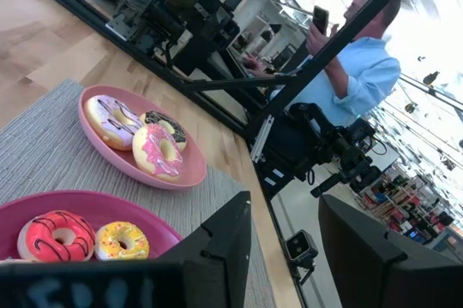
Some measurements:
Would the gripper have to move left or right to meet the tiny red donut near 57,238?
left

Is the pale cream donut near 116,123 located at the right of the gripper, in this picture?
no

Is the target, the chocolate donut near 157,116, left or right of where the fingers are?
left

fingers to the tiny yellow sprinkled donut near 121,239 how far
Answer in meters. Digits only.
0.209

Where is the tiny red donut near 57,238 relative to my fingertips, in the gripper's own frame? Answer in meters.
left 0.169; down 0.076; forward 0.080

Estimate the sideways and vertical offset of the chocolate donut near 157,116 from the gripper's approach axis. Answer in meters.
left 0.181; down 0.035

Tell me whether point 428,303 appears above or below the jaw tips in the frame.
below

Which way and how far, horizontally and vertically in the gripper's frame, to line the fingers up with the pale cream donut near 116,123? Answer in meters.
left 0.196; down 0.024

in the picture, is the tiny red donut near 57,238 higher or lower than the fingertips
lower

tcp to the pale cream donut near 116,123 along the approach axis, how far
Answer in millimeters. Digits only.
243

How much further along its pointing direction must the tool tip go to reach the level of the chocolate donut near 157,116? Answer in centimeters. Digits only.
33.9

